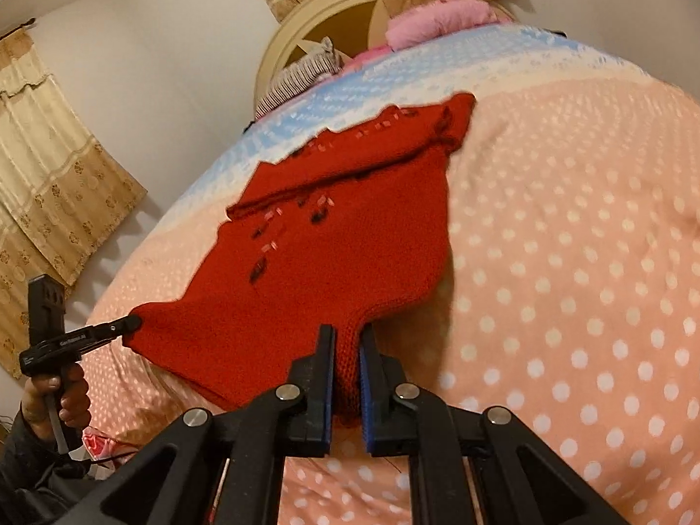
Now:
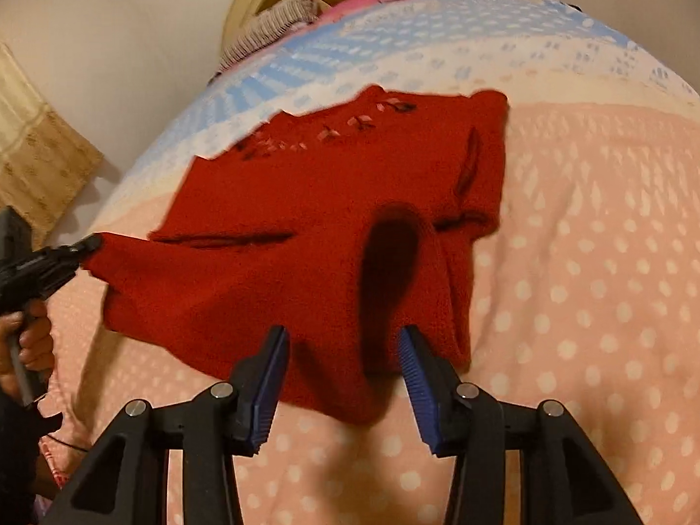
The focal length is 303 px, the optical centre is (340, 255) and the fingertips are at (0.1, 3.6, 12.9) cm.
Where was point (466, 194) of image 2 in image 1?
[442, 133]
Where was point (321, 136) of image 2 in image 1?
[357, 136]
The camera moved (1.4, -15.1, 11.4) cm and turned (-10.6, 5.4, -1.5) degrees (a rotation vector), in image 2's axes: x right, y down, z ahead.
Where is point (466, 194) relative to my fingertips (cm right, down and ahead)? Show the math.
In image 1: (442, 133)
Lens distortion: too large to triangulate
Estimated depth ≈ 16.9 cm
Right of the camera ≈ 7.6 cm
Down from the camera ≈ -3.7 cm
Offset = (right, down, depth) − fingertips = (7.6, -3.7, 16.9) − (0.1, 3.6, 12.9) = (7.5, -7.3, 4.0) cm
Between the fingers? no
